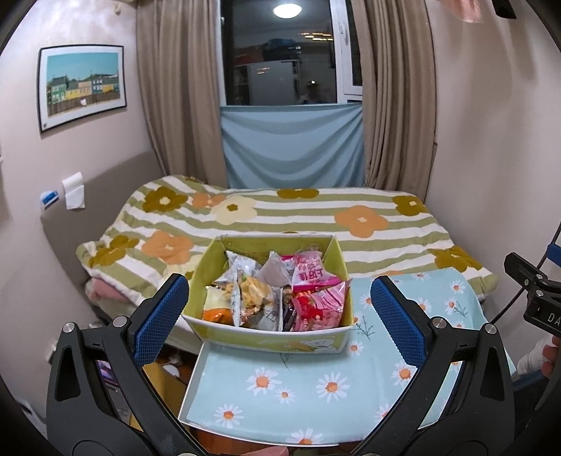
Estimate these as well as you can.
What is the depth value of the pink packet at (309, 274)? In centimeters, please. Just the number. 42.4
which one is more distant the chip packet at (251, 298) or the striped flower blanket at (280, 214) striped flower blanket
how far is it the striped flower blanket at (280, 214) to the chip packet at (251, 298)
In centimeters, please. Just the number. 87.2
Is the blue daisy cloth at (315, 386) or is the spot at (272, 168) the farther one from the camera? spot at (272, 168)
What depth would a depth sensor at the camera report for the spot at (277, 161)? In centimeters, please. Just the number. 161.7
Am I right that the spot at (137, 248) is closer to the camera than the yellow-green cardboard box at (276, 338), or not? No
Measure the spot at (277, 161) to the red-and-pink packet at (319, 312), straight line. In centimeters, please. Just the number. 142.1
